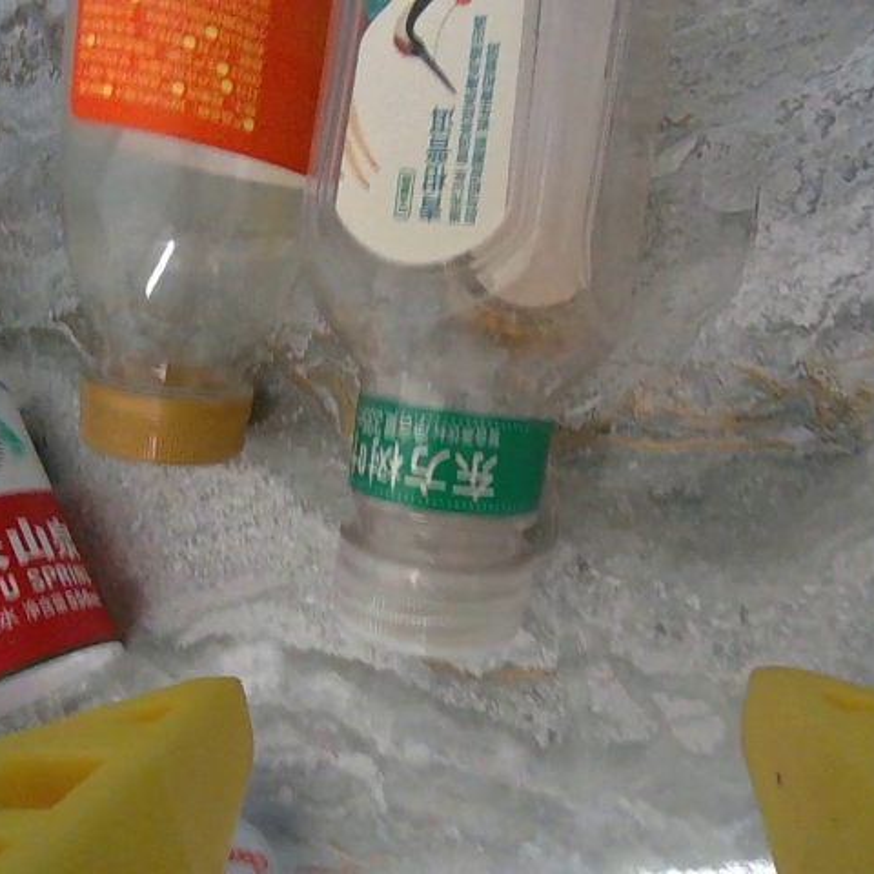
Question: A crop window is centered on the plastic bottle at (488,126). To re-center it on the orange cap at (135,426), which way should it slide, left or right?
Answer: left

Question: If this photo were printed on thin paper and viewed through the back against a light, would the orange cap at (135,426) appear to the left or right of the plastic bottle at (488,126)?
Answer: right

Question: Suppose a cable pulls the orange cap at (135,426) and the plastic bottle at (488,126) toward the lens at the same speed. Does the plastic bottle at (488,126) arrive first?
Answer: yes

